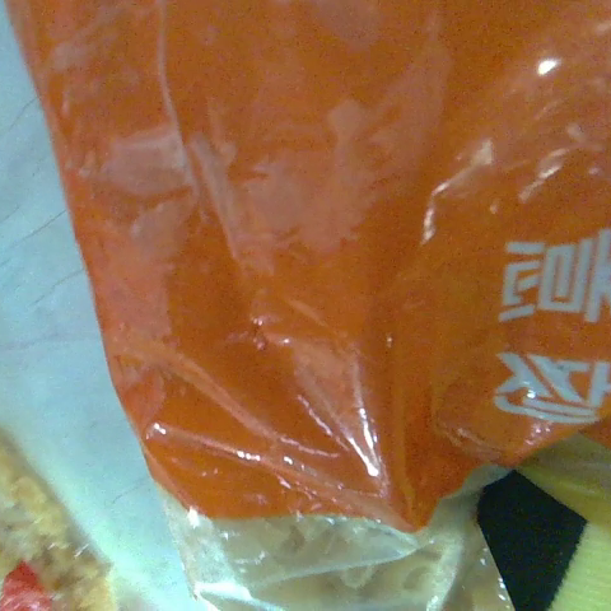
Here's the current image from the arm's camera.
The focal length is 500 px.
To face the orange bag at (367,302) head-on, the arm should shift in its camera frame up.
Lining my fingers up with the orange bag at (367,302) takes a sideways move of 2 centimetres right.
